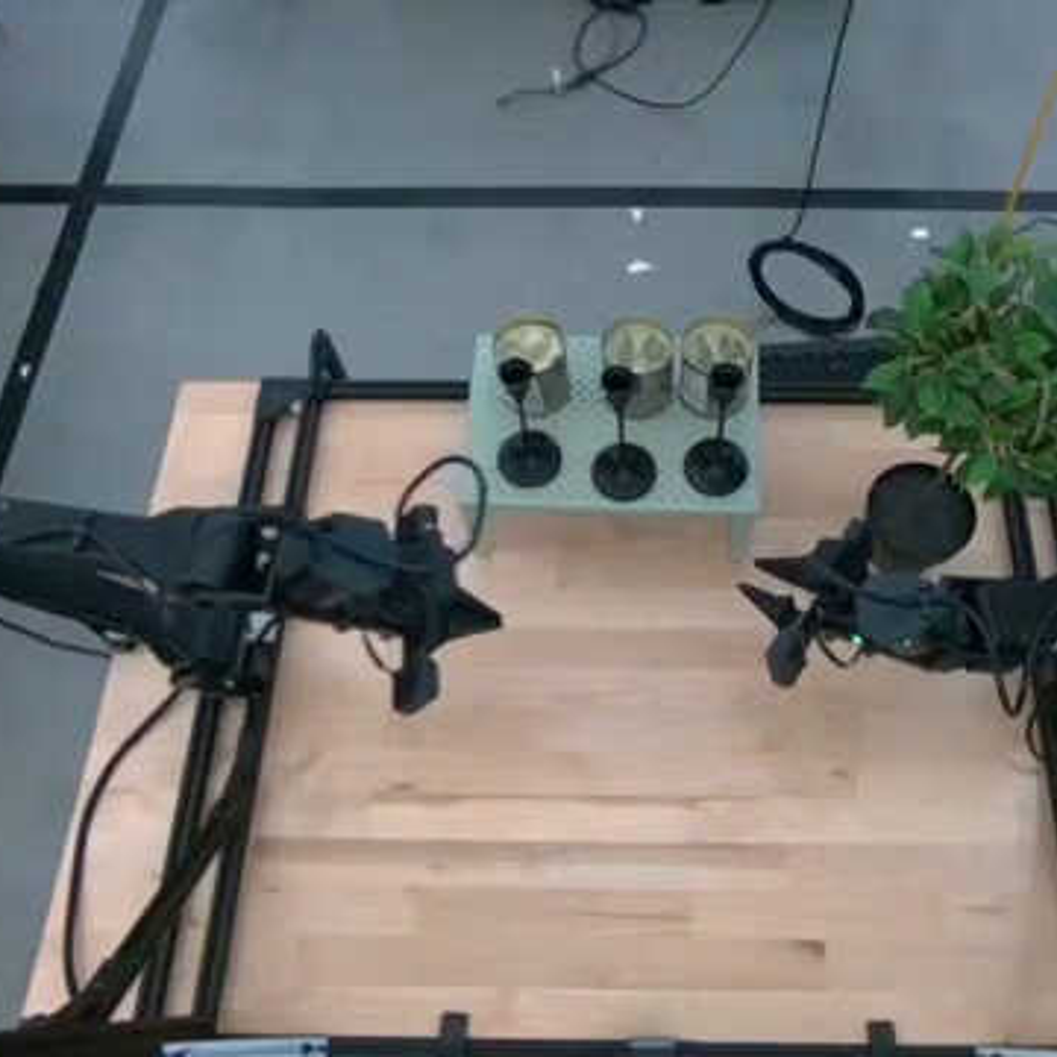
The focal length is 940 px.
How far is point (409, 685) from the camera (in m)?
0.754
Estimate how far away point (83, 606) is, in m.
0.822
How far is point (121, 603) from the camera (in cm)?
85.0
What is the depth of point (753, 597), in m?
0.913
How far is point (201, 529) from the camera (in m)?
0.703
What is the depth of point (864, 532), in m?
0.914
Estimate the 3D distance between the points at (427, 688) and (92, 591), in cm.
33.3
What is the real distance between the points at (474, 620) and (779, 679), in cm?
28.2
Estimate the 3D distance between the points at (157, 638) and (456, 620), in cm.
30.3
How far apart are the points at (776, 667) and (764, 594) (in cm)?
8.4
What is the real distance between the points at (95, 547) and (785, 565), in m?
0.595
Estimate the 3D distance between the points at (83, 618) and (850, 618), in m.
0.688
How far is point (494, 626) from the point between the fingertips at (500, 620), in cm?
1.6
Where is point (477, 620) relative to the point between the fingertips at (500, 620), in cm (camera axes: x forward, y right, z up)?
-2.9, -1.7, 0.3
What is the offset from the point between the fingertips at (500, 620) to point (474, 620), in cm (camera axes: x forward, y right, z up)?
-3.2, -1.9, 0.3
